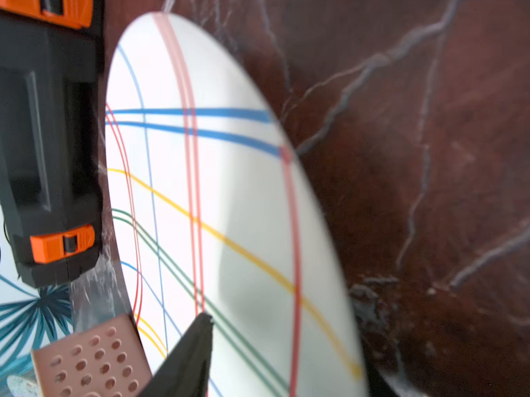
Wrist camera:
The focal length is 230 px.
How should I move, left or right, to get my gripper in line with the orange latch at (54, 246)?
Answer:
left
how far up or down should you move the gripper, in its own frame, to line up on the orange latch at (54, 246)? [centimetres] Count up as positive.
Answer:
-7.5
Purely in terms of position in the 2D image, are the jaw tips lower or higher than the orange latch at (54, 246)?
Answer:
lower
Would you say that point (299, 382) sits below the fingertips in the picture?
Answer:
yes
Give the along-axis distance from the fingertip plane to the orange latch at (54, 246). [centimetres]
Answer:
13.7
